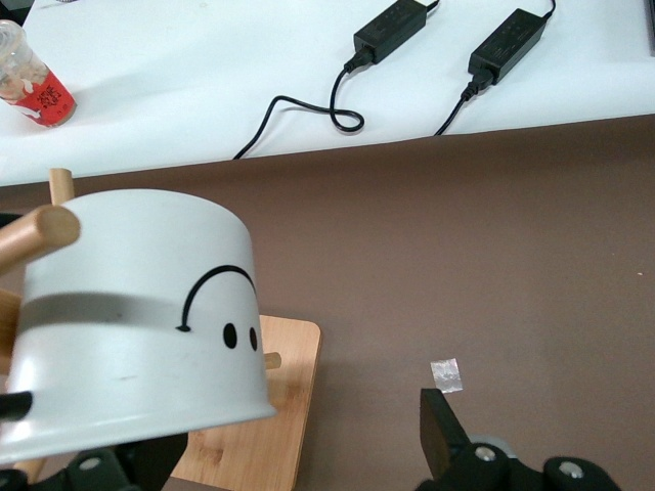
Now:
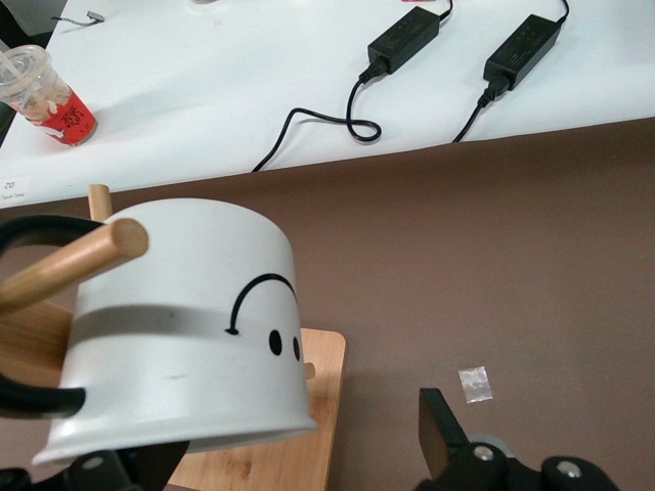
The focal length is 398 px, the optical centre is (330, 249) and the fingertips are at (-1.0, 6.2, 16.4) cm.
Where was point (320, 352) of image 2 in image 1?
[295, 342]
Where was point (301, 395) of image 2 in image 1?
[259, 386]
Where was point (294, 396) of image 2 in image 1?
[251, 388]
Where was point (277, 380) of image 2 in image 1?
[232, 373]
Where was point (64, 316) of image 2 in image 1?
[12, 301]
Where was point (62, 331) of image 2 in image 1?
[11, 317]
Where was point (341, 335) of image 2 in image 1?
[316, 325]
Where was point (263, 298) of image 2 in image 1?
[218, 290]
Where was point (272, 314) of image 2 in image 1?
[228, 307]
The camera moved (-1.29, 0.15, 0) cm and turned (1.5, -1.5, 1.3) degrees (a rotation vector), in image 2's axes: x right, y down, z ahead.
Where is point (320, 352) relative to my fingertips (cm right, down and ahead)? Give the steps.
Match in image 1: (295, 342)
Lens distortion: small, but there's too little parallax to triangulate reliably
Depth by eye: about 39.0 cm
Right of the camera = (x - centre x) * depth / focal length = (320 - 330) * 39.0 / 398 = -1.0 cm
Down from the camera = (y - centre y) * depth / focal length = (352 - 249) * 39.0 / 398 = 10.1 cm
Offset = (right, down, depth) - fingertips = (-1.0, 10.1, 39.0) - (-1.0, 6.2, 16.4) = (0.0, 3.9, 22.6) cm
If I closed now, would that point be between the fingertips? no
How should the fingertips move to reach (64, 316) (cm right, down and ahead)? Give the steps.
Match in image 1: (12, 301)
Lens distortion: small
Corrected for the turn = (12, 301) rotated by (-1.5, 1.5, -1.3) degrees = (29, 317)
Parallax in x = 29 - 64 = -35 px
Pixels from centre = 29 - 330 = -301 px
Depth = (focal length * move right - pixels from centre * move ahead) / parallax = (398 * (-1.29) - (-301) * 0) / (-35) = (-513.42 - 0) / (-35) = -513.42 / (-35) = 14.7 cm
Right of the camera = (x - centre x) * depth / focal length = (64 - 330) * 14.7 / 398 = -9.8 cm
Down from the camera = (y - centre y) * depth / focal length = (316 - 249) * 14.7 / 398 = 2.5 cm
Offset = (right, down, depth) - fingertips = (-9.8, 2.5, 14.7) - (-1.0, 6.2, 16.4) = (-8.8, -3.7, -1.7) cm
If I closed now, would that point be between the fingertips? no
